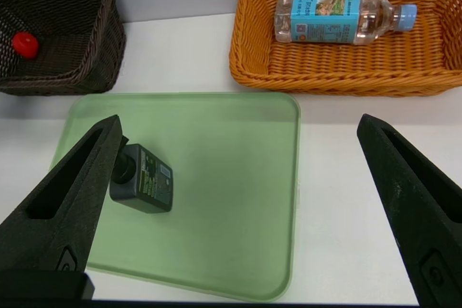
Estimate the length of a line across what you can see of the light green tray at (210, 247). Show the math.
Real size ≈ 27.2 cm
Edge pixels: (169, 284), (178, 94)
Apparent size = √((178 − 169)² + (284 − 94)²) = 190 px
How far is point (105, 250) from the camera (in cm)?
42.7
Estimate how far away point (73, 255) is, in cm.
7.8
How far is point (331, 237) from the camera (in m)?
0.36
